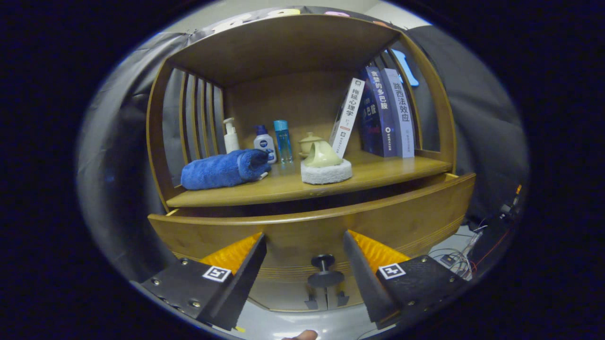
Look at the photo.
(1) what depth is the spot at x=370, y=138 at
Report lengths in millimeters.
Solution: 391 mm
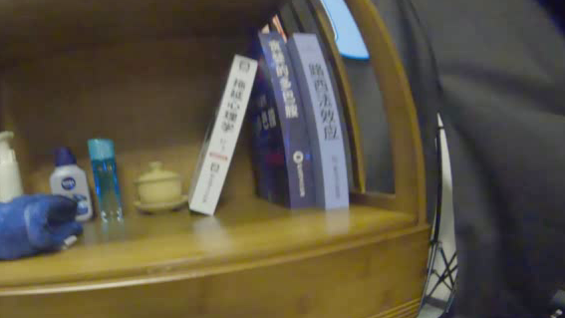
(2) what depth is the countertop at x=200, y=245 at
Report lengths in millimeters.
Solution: 262 mm
